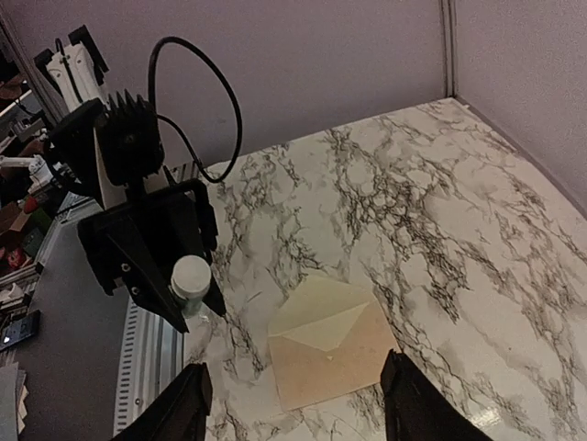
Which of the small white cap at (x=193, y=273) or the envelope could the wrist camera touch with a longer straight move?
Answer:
the envelope
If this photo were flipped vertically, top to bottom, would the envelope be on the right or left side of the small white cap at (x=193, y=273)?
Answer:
right
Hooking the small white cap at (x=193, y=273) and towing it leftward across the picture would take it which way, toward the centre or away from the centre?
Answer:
away from the centre
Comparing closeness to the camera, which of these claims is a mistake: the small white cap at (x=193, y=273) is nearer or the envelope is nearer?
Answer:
the envelope is nearer
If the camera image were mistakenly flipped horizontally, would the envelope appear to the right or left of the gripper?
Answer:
left
